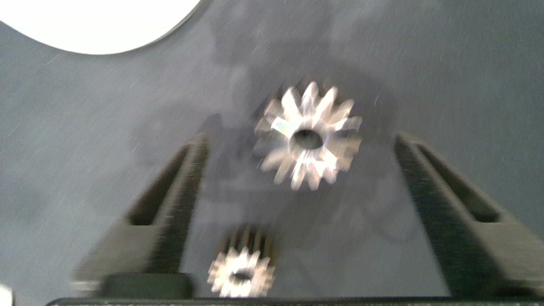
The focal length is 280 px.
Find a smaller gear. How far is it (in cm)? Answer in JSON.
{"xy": [240, 272], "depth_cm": 17.5}
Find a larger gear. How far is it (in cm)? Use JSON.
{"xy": [304, 124], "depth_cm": 13.9}
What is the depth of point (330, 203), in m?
0.180
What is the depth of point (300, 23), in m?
0.137
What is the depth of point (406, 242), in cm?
19.1
